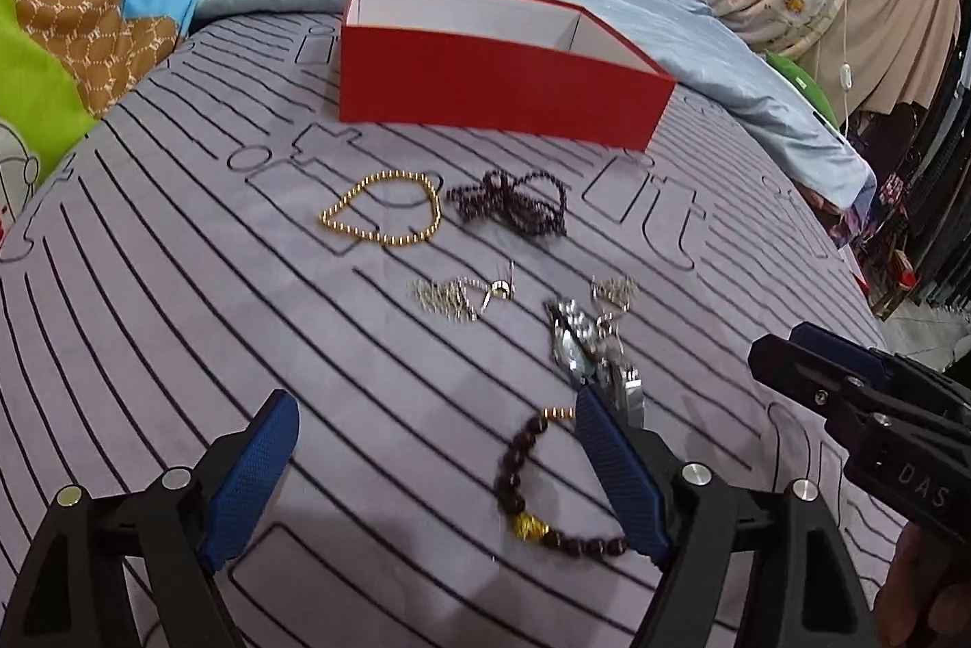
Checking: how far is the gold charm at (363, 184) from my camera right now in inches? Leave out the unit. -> 8.3
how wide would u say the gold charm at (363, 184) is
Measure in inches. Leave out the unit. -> 2.1
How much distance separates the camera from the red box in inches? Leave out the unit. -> 8.6
